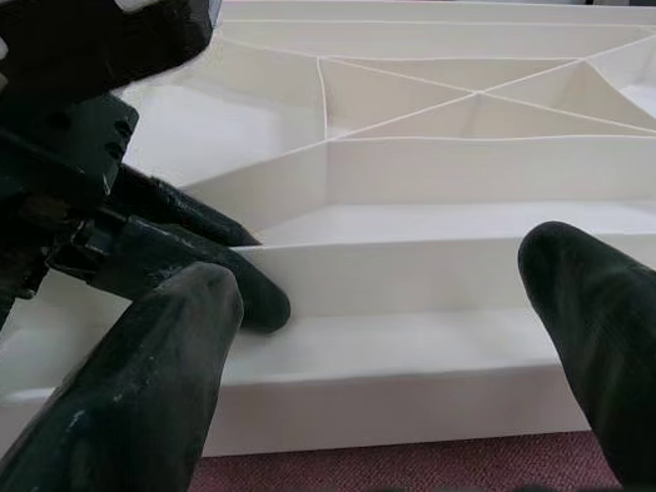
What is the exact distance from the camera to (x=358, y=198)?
193 millimetres

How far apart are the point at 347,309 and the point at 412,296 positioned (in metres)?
0.02

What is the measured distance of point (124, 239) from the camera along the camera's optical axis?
126 mm

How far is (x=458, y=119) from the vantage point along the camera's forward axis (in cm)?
21.8

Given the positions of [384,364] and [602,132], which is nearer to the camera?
[384,364]

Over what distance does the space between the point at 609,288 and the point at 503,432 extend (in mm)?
64

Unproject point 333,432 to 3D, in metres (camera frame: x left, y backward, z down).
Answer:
(-0.002, -0.127, 0.046)

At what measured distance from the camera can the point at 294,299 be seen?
0.14 m

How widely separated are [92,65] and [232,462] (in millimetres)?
92

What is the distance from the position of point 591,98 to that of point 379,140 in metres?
0.13

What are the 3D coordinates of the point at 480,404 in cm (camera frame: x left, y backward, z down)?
(-3.6, -11.9, 3.8)

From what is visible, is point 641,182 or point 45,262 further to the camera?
point 641,182

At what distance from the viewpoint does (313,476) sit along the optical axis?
5.02 inches

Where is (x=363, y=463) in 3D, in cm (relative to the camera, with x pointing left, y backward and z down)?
(-0.9, -13.0, 5.6)

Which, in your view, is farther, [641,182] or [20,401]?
[641,182]

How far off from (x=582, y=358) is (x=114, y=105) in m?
0.13

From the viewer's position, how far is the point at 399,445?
130 mm

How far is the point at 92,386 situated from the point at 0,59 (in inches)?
2.39

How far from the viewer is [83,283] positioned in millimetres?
147

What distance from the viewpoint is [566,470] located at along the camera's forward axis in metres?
0.13

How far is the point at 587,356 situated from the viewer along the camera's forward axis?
77mm
